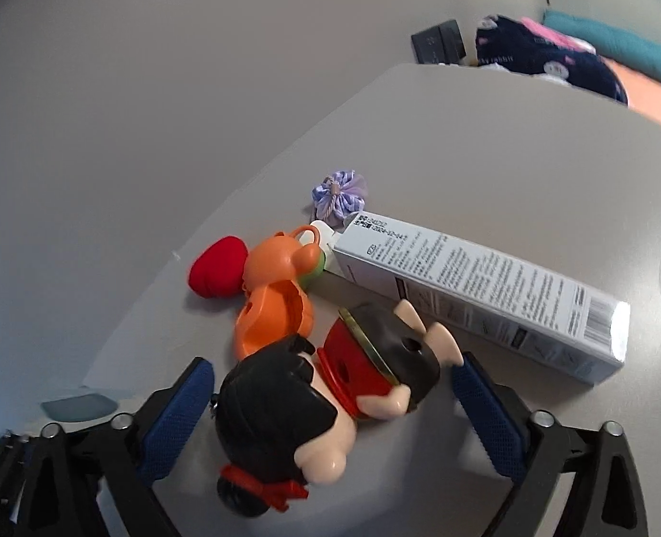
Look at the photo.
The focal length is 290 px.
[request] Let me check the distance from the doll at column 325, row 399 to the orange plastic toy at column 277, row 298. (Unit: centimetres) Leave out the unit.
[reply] 6.8
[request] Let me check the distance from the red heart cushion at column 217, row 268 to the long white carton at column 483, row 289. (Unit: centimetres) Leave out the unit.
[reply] 14.8
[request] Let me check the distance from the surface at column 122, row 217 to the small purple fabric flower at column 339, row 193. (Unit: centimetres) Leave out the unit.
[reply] 18.1
